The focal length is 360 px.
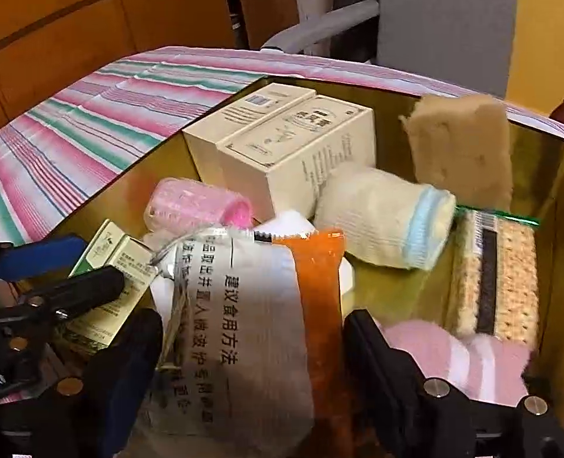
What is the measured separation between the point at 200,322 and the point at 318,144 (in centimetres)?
14.8

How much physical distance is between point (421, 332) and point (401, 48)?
928 millimetres

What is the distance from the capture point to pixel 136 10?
763 mm

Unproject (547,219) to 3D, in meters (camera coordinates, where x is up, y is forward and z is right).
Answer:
(0.005, 0.202, 0.186)

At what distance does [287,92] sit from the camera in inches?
10.67

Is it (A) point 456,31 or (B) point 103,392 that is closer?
(B) point 103,392

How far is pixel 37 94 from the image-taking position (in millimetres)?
645

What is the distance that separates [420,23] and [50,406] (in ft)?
3.272

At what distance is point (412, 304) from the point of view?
18.3 centimetres

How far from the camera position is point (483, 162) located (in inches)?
6.94

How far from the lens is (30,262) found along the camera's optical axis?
0.163 meters

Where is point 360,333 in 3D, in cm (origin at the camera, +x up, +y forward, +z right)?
(-2.9, 9.6, 2.2)

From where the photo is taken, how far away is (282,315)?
0.314ft

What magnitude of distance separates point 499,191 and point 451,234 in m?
0.040

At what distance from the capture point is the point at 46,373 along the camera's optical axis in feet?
0.553

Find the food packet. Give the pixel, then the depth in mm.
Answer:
(253, 336), 92 mm

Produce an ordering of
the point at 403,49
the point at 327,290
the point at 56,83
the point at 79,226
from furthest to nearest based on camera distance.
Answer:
the point at 403,49
the point at 56,83
the point at 79,226
the point at 327,290

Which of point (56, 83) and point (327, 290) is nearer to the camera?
point (327, 290)
